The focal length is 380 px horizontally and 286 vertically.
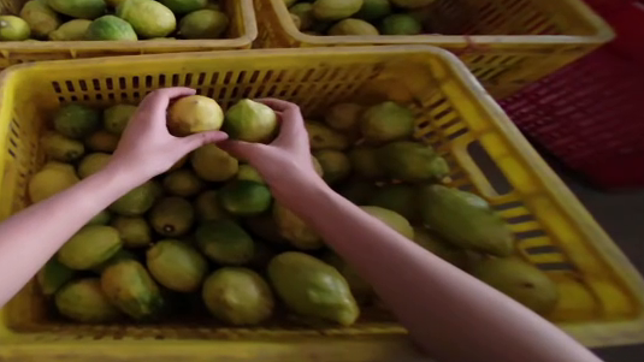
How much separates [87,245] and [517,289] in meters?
0.361

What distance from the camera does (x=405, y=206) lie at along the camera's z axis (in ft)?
1.668

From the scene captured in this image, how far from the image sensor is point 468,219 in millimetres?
459

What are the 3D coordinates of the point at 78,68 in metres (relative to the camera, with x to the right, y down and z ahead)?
(-0.241, -0.157, 0.341)

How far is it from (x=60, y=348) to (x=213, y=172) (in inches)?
11.03

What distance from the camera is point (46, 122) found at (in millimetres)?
411

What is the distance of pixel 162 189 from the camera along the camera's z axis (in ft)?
1.541

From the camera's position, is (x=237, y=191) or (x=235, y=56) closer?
(x=235, y=56)

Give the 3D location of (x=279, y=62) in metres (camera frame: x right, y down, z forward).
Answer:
(-0.036, -0.173, 0.439)

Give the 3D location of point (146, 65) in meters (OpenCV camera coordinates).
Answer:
(-0.171, -0.165, 0.376)

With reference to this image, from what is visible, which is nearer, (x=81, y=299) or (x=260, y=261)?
(x=81, y=299)

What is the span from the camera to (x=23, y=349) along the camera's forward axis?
0.226 metres

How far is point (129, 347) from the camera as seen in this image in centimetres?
25.8

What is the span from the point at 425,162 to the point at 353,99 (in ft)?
0.492

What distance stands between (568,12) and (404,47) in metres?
0.245

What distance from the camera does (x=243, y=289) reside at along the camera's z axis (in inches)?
14.88

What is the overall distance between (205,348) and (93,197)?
0.157 m

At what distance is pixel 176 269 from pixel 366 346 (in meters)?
0.172

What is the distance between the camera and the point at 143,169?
30.9cm

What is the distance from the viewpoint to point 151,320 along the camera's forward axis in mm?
391
